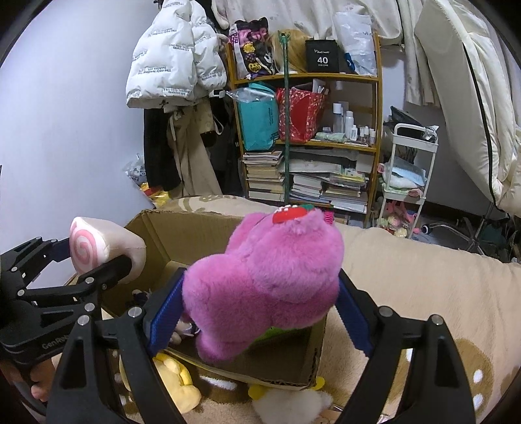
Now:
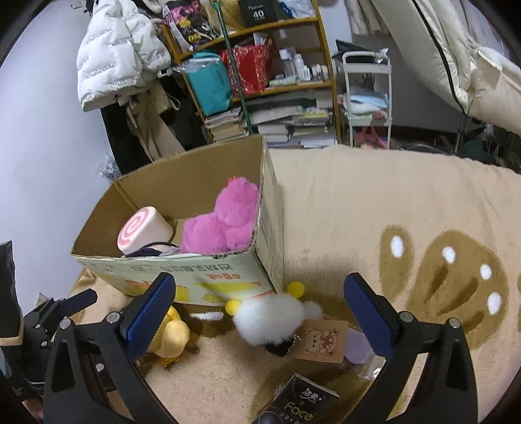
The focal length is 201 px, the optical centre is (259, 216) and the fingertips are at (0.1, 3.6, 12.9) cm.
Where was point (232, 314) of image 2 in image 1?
[254, 397]
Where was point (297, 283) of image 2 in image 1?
[320, 377]
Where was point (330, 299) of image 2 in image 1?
[342, 393]
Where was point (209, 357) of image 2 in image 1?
[213, 419]
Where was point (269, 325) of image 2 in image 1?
[290, 416]
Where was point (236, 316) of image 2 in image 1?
[257, 401]
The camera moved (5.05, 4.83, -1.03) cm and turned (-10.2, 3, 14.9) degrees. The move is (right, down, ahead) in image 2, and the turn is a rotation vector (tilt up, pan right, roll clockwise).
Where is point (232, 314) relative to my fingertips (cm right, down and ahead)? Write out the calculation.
In image 1: (254, 397)
Lens distortion: too large to triangulate
Depth ≈ 16.3 cm
Right of the camera ≈ -2.4 cm
Down from the camera ≈ 8.7 cm
Offset = (right, down, depth) - fingertips = (-2.4, 8.7, 16.3) - (0.1, 3.6, 12.9) = (-2.5, 5.1, 3.4) cm
Is that point where the fingertips would close? no
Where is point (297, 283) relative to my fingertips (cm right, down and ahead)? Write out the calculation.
In image 1: (320, 377)
Lens distortion: too large to triangulate
Depth ≈ 18.0 cm
Right of the camera ≈ 3.6 cm
Down from the camera ≈ 6.3 cm
Offset = (right, down, depth) - fingertips = (3.6, 6.3, 18.0) - (0.1, 3.6, 12.9) = (3.5, 2.7, 5.1) cm
Is that point where the fingertips would close? no
